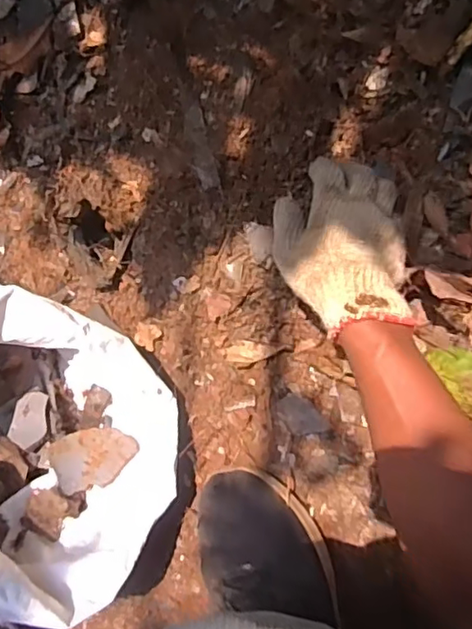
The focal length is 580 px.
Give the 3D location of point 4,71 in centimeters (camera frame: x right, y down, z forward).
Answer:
(-26.0, -27.3, 60.3)

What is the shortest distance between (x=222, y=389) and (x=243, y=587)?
0.578ft

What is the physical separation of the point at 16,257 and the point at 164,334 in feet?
0.683

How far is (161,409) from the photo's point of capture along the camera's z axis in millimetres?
568

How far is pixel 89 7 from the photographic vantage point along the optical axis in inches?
23.14

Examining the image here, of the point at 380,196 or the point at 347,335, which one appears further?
the point at 380,196

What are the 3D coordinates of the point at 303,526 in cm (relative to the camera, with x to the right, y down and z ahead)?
(5.6, 18.3, 53.1)

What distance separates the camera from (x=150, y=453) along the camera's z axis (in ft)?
1.847

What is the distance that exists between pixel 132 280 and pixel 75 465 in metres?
0.193

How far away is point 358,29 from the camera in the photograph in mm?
547

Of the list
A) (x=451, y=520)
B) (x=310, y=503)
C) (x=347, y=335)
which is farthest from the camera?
(x=310, y=503)

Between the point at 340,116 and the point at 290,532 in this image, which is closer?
the point at 290,532

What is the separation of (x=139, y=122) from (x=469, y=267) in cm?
34.9

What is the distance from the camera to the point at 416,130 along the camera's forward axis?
0.565m

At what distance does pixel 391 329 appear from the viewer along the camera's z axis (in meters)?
0.459

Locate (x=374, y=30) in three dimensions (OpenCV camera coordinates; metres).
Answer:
(0.131, -0.270, 0.540)

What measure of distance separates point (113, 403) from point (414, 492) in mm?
291

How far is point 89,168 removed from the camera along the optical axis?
58.7 centimetres

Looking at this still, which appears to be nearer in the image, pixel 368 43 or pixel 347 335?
pixel 347 335

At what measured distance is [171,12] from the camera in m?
0.579

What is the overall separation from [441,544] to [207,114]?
1.392ft

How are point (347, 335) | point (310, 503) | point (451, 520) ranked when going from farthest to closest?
point (310, 503) > point (347, 335) > point (451, 520)

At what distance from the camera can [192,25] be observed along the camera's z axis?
0.579 meters
